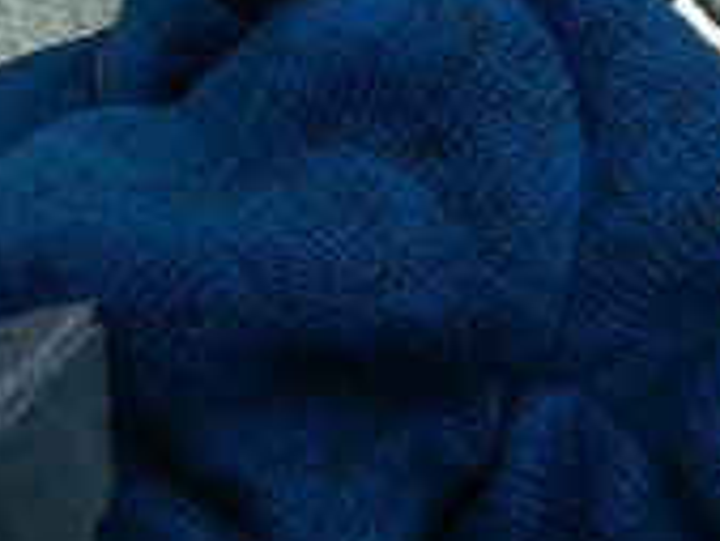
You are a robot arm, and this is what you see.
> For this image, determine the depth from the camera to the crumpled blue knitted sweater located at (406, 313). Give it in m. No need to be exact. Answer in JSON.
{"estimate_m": 0.09}
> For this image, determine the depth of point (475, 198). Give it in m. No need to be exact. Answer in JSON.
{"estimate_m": 0.09}
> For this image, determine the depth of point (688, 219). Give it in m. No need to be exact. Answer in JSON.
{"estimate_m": 0.09}
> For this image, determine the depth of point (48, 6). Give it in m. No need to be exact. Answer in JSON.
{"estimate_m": 0.25}
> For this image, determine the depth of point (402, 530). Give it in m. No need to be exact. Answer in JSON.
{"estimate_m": 0.10}
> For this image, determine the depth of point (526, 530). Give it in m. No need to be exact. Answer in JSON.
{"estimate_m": 0.09}
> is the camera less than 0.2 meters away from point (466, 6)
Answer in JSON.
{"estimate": true}
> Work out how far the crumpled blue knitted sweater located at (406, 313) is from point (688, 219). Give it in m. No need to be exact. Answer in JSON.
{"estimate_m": 0.03}
